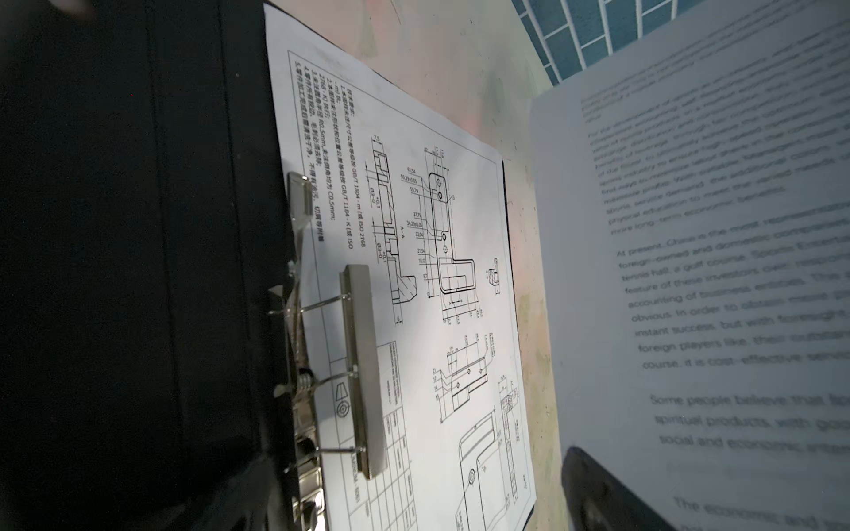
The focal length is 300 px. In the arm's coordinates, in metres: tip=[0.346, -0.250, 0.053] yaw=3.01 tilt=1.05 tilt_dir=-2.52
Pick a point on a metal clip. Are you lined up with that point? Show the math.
Metal clip: pixel (363, 367)
Spot straight below the gripper: (334, 437)
Error right in the picture ≈ 0.006 m
Error up in the picture ≈ 0.025 m
Picture right, in the arm's axes = (cos(yaw), sin(yaw)) = (cos(3.01), sin(3.01)) = (-0.991, 0.131)
Picture up, in the arm's axes = (-sin(yaw), cos(yaw)) = (-0.131, -0.991)
Move = error right * picture right + error up * picture up = 0.006 * (-0.991, 0.131) + 0.025 * (-0.131, -0.991) = (-0.009, -0.024) m
New position = tip + move = (0.346, -0.250) + (-0.009, -0.024) = (0.337, -0.274) m
Length of the move = sqrt((-0.009)^2 + (-0.024)^2) = 0.026 m
Lined up (within 0.02 m)? 0.026 >= 0.02, so no
